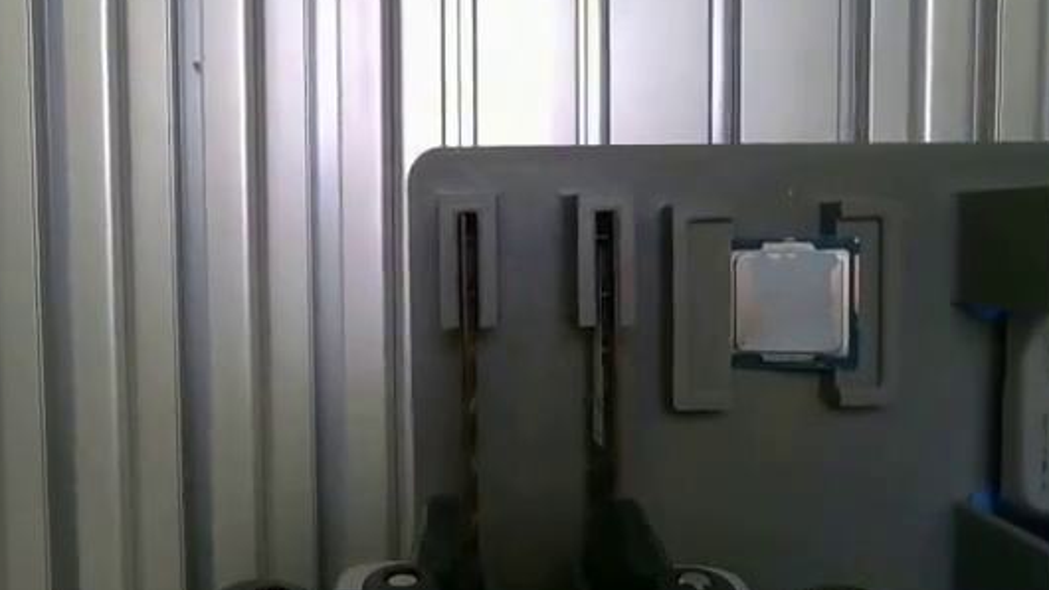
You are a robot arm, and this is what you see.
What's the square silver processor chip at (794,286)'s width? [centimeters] 3.2 cm
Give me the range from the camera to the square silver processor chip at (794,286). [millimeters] 216 mm
